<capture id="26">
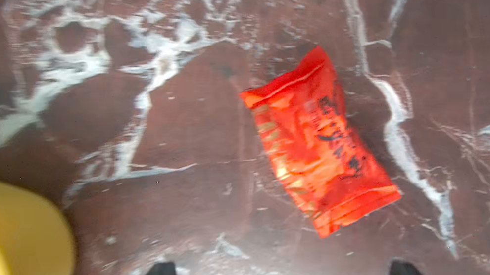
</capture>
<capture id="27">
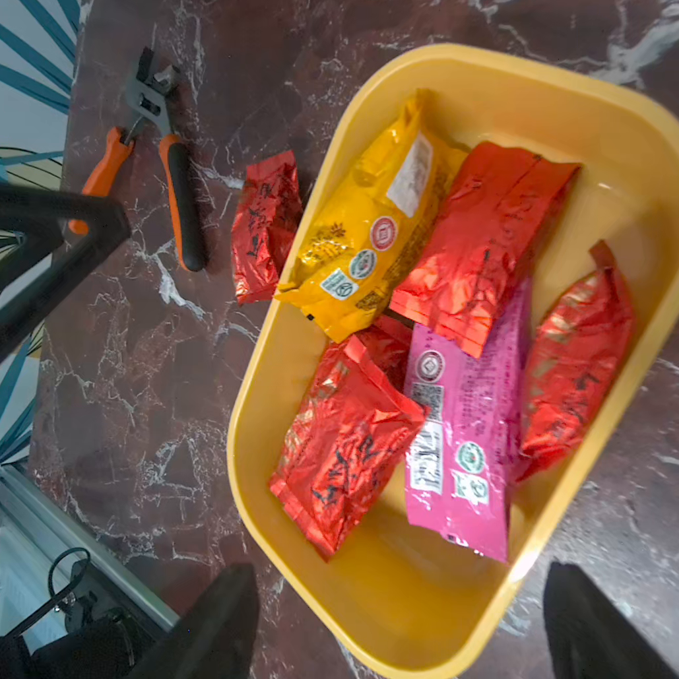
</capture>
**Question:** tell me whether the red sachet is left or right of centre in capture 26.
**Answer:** Right

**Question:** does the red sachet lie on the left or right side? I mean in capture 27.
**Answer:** Right

